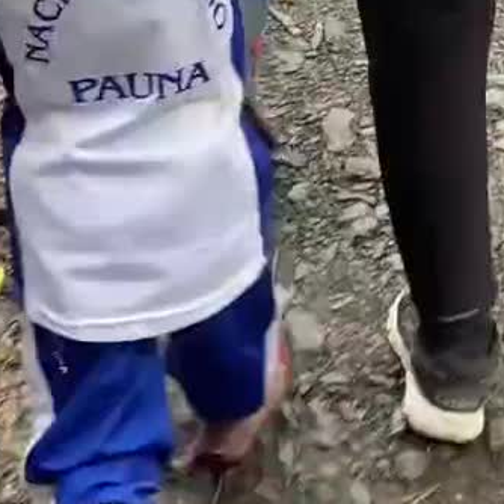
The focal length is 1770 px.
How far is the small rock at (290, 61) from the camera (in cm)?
342.6
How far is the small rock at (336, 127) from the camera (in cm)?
321.1
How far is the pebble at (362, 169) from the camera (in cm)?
310.5
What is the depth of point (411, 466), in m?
2.49
